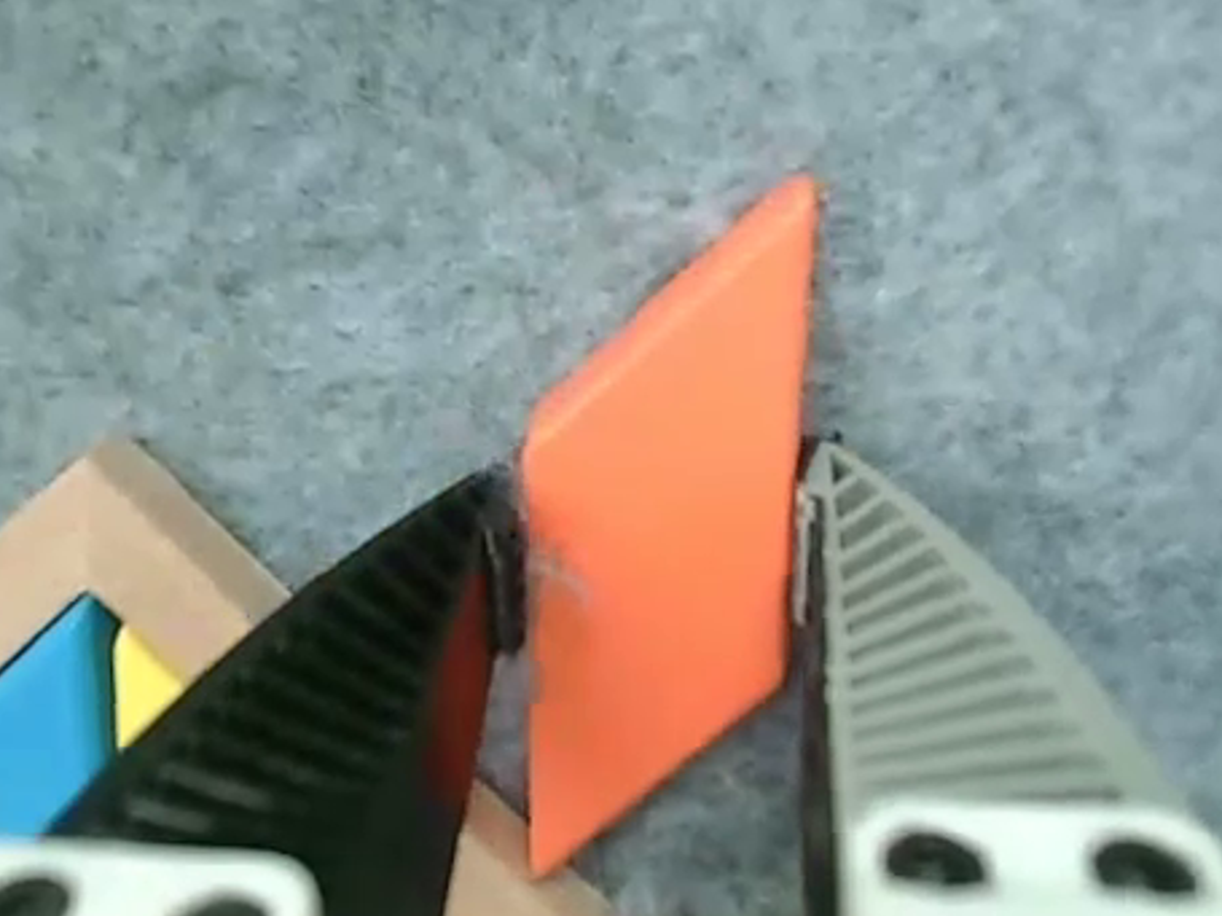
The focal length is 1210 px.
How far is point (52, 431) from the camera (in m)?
0.124
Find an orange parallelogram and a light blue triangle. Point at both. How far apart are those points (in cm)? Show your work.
Orange parallelogram: pixel (662, 452), depth ≈ 11.1 cm
Light blue triangle: pixel (17, 753), depth ≈ 12.2 cm
Offset in the image plane ≈ 7.1 cm
Depth offset = 12.2 − 11.1 = 1.1 cm
Total distance = √(offset in the image plane² + depth offset²) = √(7.1² + 1.1²) = 7.2 cm
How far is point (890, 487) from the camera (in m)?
0.114
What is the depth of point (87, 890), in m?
0.072
